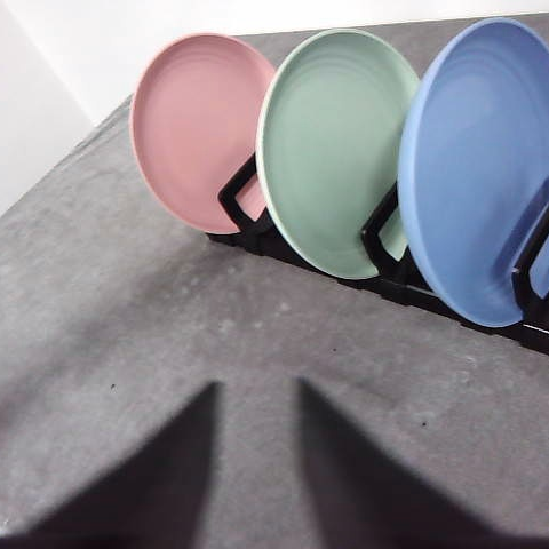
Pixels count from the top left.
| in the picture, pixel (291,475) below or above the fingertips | Below |
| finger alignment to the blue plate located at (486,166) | Right by 16 cm, up by 1 cm |
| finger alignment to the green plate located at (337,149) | Right by 7 cm, up by 1 cm |
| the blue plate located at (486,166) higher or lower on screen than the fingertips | Higher |
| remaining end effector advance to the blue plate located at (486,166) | 26 cm |
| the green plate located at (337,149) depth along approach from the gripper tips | 34 cm |
